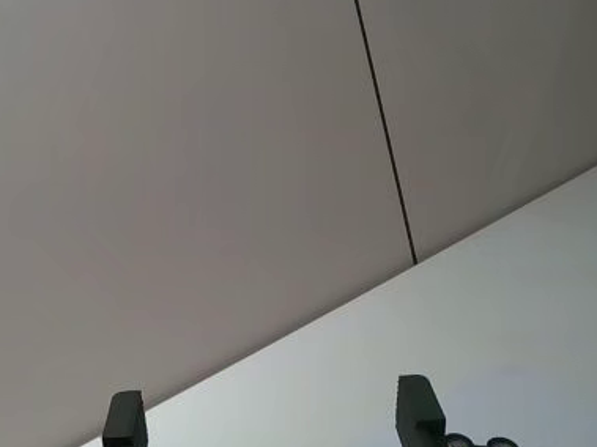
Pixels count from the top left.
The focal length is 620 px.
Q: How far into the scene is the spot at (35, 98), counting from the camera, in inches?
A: About 16.7 in.
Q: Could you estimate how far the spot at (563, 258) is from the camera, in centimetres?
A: About 58.6 cm.
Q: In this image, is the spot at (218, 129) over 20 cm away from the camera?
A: Yes.
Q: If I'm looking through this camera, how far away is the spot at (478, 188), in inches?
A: About 26.3 in.
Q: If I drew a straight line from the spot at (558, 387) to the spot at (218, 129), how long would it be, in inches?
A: About 12.2 in.
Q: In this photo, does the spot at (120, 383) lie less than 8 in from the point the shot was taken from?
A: No.
